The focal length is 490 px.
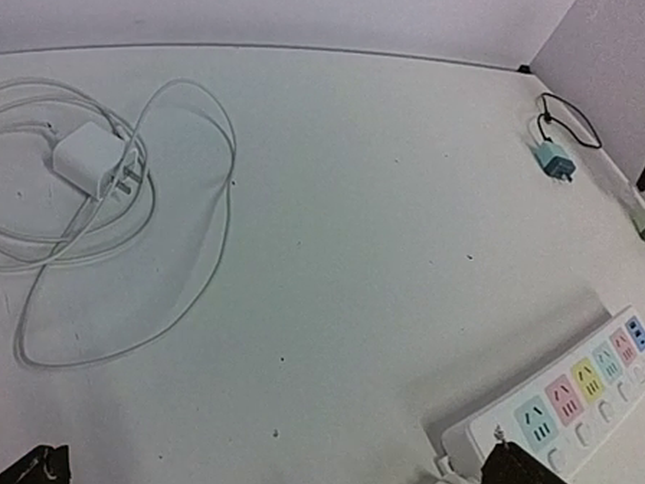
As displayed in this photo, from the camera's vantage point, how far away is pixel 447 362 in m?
0.343

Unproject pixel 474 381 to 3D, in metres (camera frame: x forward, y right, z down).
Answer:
(0.343, 0.113, 0.102)

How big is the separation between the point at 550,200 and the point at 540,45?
0.470 metres

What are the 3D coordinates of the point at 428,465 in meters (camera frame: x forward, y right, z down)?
(0.286, 0.069, 0.142)

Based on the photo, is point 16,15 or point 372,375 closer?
point 372,375

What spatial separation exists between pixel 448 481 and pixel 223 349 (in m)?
0.158

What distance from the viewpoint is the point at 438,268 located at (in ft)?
1.312

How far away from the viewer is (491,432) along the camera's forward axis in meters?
0.283

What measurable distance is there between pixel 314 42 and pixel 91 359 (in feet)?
1.569

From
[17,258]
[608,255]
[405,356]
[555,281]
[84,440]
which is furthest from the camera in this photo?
[608,255]

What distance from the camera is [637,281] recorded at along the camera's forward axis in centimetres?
54.1

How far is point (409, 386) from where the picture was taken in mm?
317

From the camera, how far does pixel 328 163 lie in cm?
42.5

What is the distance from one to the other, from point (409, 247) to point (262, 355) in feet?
0.550

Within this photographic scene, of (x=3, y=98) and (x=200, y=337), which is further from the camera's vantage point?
(x=3, y=98)

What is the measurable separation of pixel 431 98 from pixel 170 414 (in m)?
0.488

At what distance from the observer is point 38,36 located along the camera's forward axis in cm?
38.4

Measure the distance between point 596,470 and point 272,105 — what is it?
1.422 ft

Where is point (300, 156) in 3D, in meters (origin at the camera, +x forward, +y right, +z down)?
(0.416, -0.019, -0.073)

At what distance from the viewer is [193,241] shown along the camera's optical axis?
31.9 centimetres

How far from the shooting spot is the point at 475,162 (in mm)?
535

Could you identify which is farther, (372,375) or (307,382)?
(372,375)

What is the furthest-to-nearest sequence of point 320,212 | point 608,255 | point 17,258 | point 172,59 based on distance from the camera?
point 608,255 > point 172,59 > point 320,212 > point 17,258
